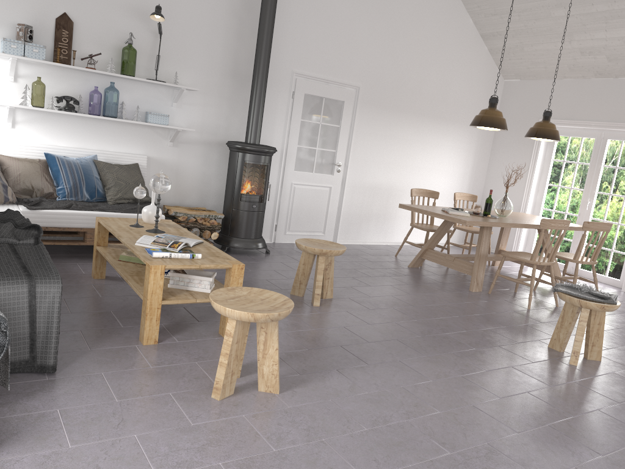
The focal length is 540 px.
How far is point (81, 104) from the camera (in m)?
5.12
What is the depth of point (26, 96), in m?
4.77
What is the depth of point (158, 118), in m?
5.45
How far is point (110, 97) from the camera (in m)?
5.13
